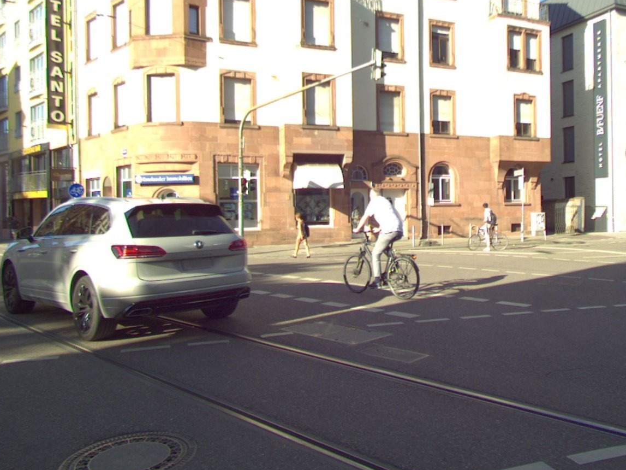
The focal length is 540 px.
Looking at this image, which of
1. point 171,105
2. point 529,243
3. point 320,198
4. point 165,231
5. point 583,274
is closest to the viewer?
point 165,231

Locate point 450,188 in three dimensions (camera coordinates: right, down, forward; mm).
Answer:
(7190, -2368, 27778)

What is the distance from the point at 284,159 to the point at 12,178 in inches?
867

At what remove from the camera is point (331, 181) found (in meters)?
24.3

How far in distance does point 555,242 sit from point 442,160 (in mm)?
7201

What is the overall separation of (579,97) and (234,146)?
23357 mm

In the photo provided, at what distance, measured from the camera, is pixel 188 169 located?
2353 centimetres

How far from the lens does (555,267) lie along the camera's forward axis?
1474cm

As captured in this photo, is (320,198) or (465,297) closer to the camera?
(465,297)

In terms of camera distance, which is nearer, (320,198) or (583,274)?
(583,274)

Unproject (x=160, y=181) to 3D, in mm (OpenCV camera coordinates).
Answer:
(-6312, -2198, 23648)

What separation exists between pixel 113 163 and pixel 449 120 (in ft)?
53.8

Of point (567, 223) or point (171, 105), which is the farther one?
point (567, 223)

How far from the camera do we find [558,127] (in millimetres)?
35357

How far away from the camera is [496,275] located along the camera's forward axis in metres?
13.0

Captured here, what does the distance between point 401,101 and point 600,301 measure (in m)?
19.2

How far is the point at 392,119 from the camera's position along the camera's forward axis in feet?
86.9

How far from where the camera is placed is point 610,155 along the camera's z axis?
103 feet

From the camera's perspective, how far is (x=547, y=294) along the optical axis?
971 cm

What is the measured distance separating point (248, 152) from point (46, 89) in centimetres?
1465

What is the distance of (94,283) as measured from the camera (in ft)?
21.0

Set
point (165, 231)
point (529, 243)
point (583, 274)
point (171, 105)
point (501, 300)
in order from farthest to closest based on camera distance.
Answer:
1. point (529, 243)
2. point (171, 105)
3. point (583, 274)
4. point (501, 300)
5. point (165, 231)

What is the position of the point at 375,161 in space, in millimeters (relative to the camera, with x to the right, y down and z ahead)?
(3044, -3452, 26040)
